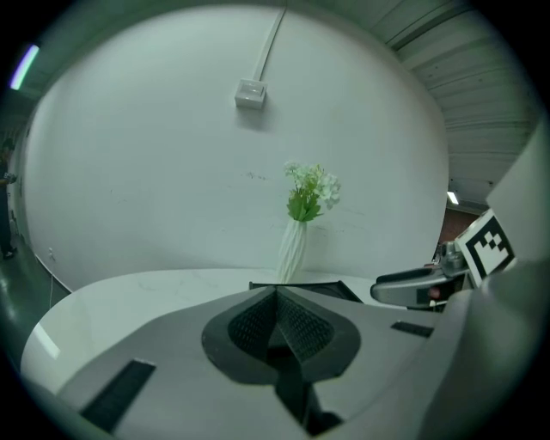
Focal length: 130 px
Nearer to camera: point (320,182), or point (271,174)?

Looking at point (320,182) and point (271,174), what sits nearer the lens is point (320,182).

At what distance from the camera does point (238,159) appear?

In this image, the depth of point (238,159) is roughly 37.6 centimetres.

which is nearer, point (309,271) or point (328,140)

Depth-wise, of point (309,271) and point (328,140), the nearer is point (328,140).

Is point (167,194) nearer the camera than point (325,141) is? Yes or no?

Yes.

